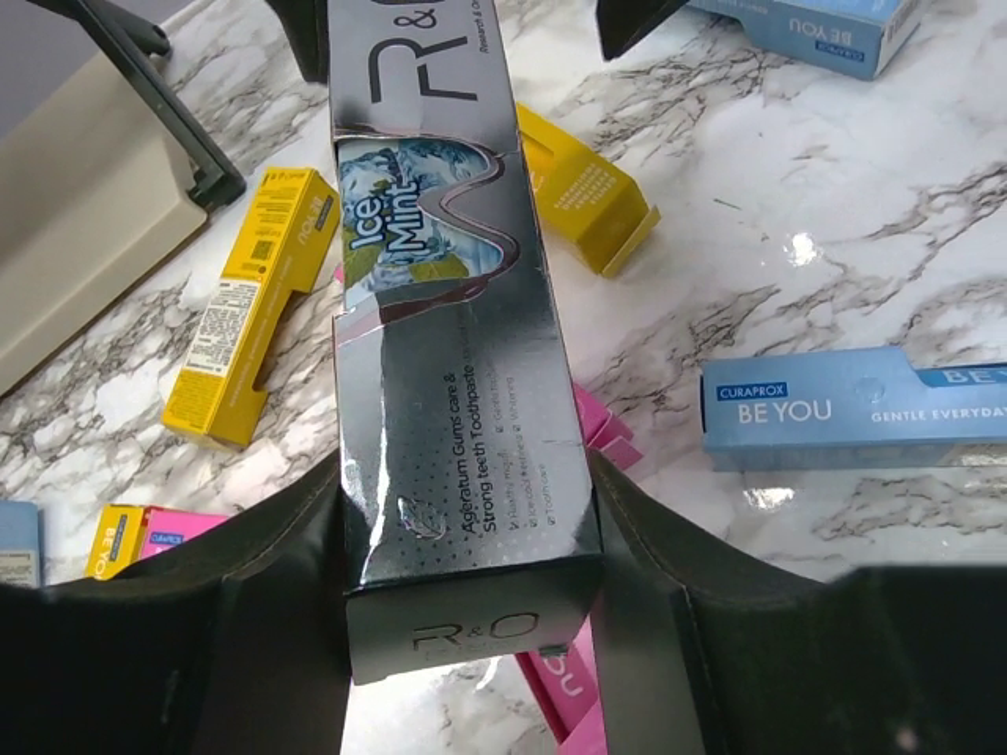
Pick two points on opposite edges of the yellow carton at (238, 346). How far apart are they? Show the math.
Physical size ≈ 16.0 cm
Edges: (200, 442), (310, 170)
Size in pixels = √((310 - 200)² + (442 - 170)²) = 293 px
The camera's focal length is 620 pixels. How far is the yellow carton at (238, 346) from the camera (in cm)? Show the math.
Distance = focal length × physical size / size in pixels = 620 × 16.0 / 293 = 33.9 cm
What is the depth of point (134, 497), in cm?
36.1
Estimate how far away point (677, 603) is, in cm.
6.8
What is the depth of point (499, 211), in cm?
13.9
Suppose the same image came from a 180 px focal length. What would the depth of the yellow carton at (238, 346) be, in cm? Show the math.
Distance = focal length × physical size / size in pixels = 180 × 16.0 / 293 = 9.8 cm
